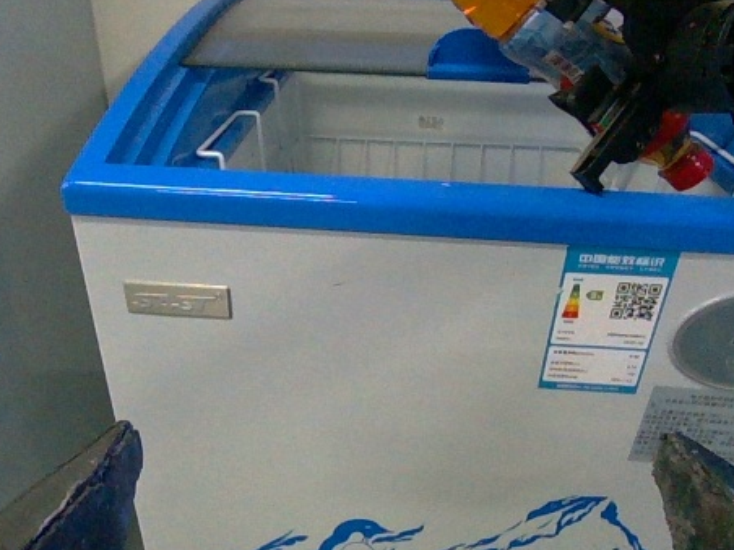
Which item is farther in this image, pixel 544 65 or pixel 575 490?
pixel 575 490

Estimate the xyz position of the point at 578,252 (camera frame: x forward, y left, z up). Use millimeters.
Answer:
(387, -124, 13)

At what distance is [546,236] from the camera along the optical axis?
1.253 feet

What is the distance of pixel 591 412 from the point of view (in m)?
0.444

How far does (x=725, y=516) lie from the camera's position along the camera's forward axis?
0.084 metres

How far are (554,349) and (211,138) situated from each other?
1.067ft

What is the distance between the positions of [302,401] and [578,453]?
20.0 cm

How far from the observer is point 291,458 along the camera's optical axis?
481 millimetres

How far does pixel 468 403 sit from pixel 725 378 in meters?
0.165

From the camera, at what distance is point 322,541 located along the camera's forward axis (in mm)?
525

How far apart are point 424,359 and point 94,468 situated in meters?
0.358

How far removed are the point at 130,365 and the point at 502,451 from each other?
27.4 cm

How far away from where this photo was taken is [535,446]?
0.461 meters

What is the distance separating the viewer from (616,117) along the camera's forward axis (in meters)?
0.351

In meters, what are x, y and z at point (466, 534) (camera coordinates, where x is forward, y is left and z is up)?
(0.511, -0.080, -0.209)

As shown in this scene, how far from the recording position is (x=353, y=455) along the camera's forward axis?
1.558 ft

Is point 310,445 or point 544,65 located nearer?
point 544,65

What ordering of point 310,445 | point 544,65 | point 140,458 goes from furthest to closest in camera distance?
point 310,445
point 544,65
point 140,458

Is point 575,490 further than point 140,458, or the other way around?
point 575,490

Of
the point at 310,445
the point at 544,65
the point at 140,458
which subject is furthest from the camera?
the point at 310,445

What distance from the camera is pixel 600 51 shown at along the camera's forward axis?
1.156 feet

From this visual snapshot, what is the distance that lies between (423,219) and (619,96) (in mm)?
122

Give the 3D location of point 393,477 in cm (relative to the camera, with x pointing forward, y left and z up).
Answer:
(48.3, -2.0, -15.4)
